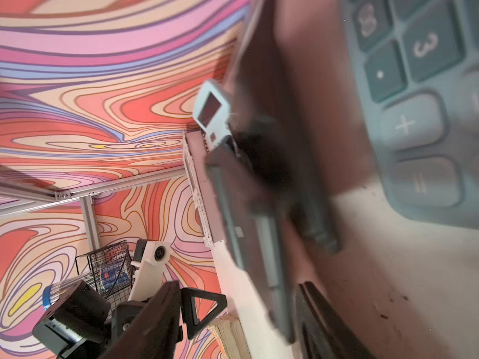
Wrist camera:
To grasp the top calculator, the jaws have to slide right.
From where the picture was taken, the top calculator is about seven centimetres away.
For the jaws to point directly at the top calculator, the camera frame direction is up.
